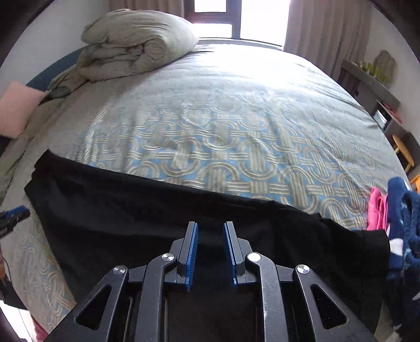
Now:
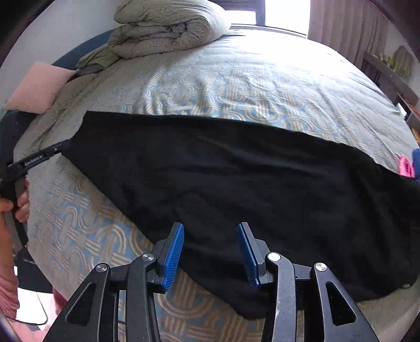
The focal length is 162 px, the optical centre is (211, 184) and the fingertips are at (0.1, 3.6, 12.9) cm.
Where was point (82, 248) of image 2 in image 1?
[39, 284]
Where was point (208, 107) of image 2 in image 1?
[128, 158]
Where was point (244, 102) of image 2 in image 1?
[167, 146]
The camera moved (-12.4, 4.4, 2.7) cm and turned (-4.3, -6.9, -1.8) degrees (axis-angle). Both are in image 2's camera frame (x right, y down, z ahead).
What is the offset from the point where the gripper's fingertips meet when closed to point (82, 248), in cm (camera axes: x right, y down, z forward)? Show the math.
Match in image 1: (39, 284)
Lens distortion: too large to triangulate
Depth ~ 17.0 cm
Right of the camera ~ -19.3 cm
Down from the camera ~ 9.6 cm
From the fingertips = (right, down, depth) - fingertips = (-19.3, 9.6, 17.0) - (0.1, 3.6, 12.9) = (-19.4, 6.0, 4.1) cm
If I closed now, would that point be between the fingertips? no
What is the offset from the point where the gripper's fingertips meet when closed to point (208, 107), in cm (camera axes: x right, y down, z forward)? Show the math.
Match in image 1: (128, 158)
Lens distortion: too large to triangulate
Depth ~ 27.7 cm
Right of the camera ~ -0.4 cm
Down from the camera ~ -14.3 cm
From the fingertips = (right, down, depth) - fingertips = (-0.4, -14.3, 27.7) - (0.1, 3.6, 12.9) = (-0.5, -17.9, 14.8) cm
If I closed now, would that point be between the fingertips? no
